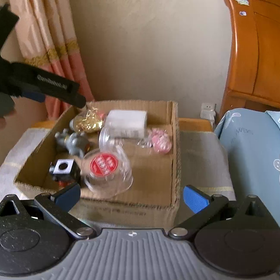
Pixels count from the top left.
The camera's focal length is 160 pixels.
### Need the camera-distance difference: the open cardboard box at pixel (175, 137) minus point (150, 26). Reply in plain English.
My estimate is -386mm.

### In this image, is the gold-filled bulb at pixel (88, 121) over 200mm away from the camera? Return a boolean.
true

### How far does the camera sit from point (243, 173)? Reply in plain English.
I'd say 416mm.

